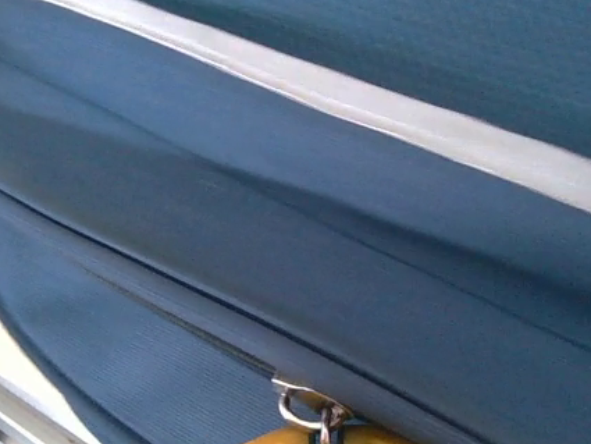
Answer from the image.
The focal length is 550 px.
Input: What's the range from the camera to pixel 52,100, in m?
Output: Around 0.15 m.
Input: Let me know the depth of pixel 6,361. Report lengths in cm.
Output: Around 36 cm.
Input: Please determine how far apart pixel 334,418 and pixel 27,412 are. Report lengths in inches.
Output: Around 13 in.
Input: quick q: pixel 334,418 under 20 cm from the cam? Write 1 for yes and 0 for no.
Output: 1
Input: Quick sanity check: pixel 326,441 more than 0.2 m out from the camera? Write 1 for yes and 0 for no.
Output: 0
